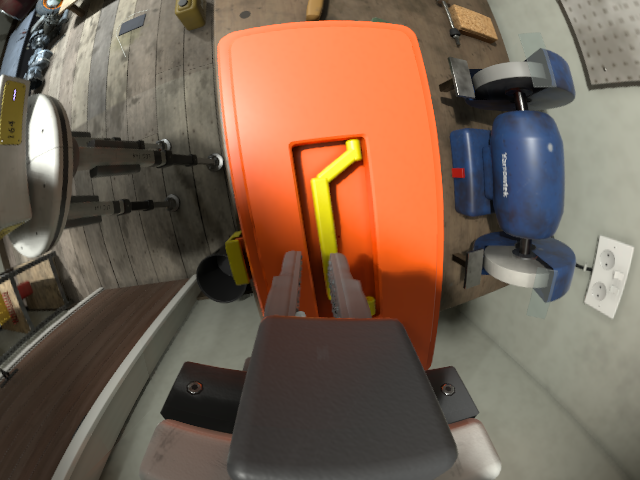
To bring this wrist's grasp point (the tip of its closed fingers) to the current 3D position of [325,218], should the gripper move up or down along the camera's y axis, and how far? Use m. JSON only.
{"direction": "up", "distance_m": 0.034}

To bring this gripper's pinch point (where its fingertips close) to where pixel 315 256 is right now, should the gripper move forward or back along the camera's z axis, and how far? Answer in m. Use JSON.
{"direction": "forward", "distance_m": 0.055}

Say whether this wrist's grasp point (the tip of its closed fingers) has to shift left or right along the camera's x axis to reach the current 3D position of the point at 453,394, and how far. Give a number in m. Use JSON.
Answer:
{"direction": "right", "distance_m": 0.040}

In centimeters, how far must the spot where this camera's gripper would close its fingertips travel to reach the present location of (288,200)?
5.7

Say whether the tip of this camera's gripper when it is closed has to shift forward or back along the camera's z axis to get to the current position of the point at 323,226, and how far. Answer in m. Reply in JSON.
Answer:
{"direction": "forward", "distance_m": 0.032}

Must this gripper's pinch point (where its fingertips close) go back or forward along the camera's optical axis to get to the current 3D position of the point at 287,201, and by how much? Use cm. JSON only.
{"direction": "forward", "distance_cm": 2.3}

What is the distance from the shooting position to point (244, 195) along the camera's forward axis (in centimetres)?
18.9

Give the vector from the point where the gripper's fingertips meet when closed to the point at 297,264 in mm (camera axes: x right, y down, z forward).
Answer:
(-10, -1, -24)

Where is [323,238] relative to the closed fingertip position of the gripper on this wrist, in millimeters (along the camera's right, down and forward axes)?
(6, -17, 35)

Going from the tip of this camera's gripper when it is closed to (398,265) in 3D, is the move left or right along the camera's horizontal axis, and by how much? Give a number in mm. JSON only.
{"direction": "right", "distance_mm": 77}

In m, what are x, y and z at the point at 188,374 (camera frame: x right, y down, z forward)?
(-0.035, 0.036, 0.051)

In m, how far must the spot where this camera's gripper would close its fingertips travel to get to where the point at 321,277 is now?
0.06

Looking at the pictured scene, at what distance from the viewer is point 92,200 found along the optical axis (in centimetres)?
48.3

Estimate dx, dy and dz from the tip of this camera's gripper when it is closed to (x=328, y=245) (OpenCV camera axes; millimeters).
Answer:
(11, -11, 37)

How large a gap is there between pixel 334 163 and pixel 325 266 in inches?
3.47

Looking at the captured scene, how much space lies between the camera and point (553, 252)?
0.24 metres

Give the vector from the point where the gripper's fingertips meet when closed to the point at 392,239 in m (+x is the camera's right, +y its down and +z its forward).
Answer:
(0.069, -0.016, 0.043)

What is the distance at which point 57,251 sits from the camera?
3.477 ft
